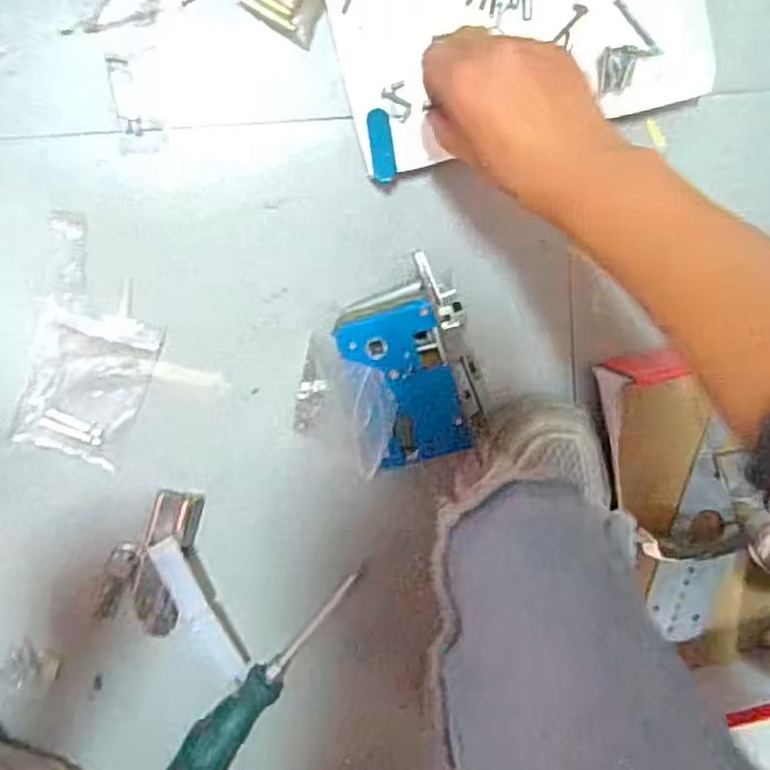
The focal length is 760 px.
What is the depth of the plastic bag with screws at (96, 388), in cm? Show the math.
Edge pixels: (115, 314), (71, 456)
Real size ≈ 9.2 cm
Size in the image = √((115 - 71)² + (456 - 314)²) = 149 px
Depth = focal length × real size / size in the image = 760 × 9.2 / 149 = 46.9 cm
